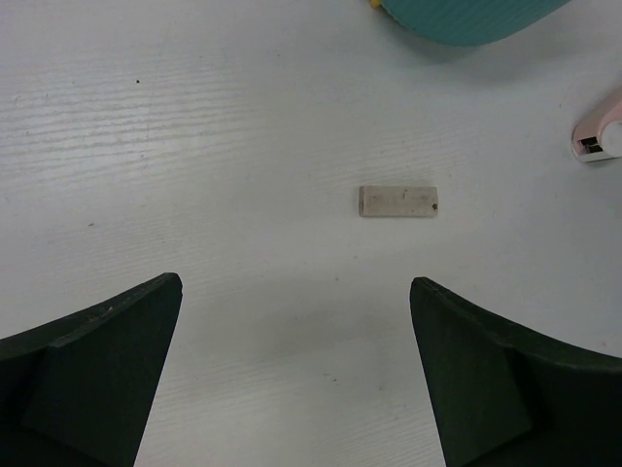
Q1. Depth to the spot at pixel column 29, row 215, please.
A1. Looks like 23.1 cm.

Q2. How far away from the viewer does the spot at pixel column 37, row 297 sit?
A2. About 23.5 cm from the camera.

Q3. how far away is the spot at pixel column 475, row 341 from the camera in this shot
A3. 9.1 cm or so.

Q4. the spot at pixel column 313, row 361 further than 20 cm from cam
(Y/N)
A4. Y

